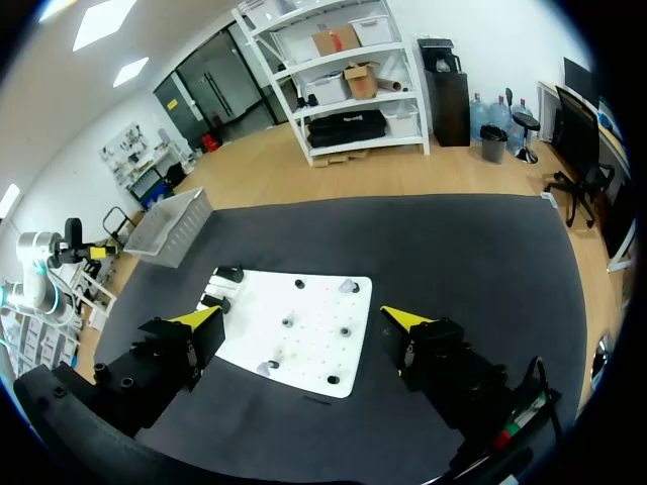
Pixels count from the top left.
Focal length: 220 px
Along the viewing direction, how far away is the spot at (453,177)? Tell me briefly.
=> Maybe 1.31m.
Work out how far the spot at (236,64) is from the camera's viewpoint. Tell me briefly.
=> 2.69m.
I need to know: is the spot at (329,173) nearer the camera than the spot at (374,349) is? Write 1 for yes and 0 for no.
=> 0
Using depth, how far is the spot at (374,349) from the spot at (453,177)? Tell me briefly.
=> Looks like 1.60m.
